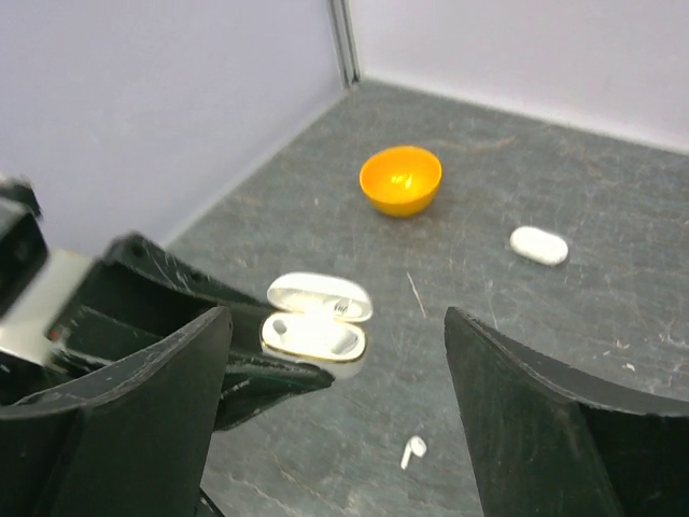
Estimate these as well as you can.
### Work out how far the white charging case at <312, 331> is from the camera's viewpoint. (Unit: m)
Looks like 0.205 m.

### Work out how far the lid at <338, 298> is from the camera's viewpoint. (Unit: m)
Looks like 0.210 m.

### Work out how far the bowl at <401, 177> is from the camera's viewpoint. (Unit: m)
Looks like 0.611 m.

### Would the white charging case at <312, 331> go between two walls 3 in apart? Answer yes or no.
Yes.

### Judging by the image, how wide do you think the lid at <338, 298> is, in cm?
The lid at <338, 298>: about 2.1 cm.

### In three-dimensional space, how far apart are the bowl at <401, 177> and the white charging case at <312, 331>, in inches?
The distance is about 17.5 in.

